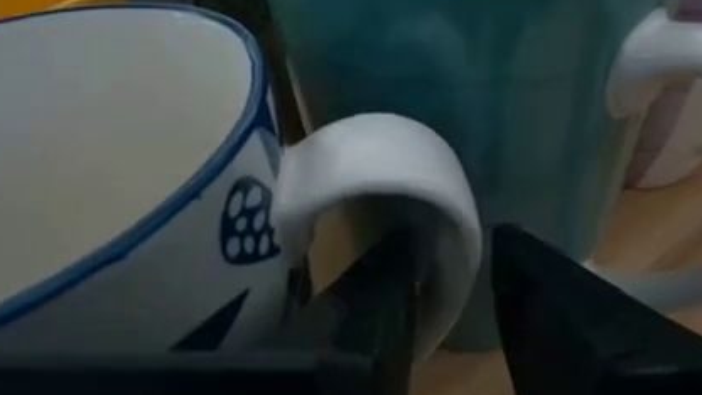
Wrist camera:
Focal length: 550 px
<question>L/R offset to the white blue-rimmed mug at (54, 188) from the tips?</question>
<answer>left 3.9 inches</answer>
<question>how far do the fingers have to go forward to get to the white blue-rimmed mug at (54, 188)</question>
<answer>approx. 1.1 inches</answer>
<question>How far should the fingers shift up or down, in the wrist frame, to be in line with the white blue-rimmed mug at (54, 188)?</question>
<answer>up 0.1 inches</answer>
